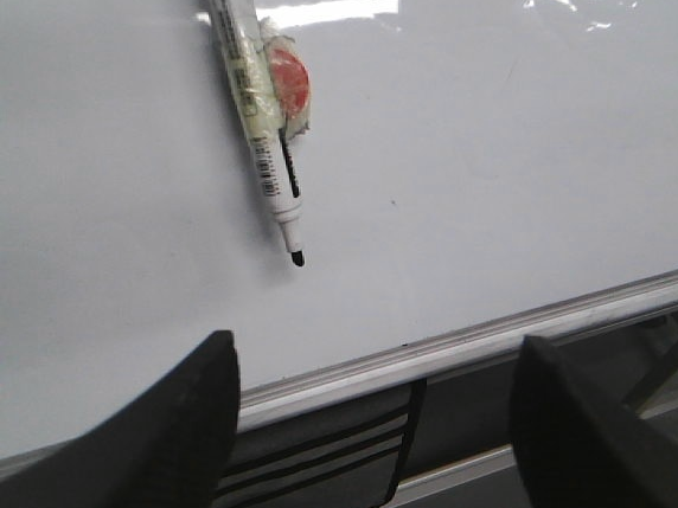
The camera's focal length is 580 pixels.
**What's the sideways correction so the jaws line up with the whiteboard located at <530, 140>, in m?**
Right by 0.076 m

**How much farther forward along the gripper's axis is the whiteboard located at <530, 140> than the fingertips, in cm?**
17.8 cm

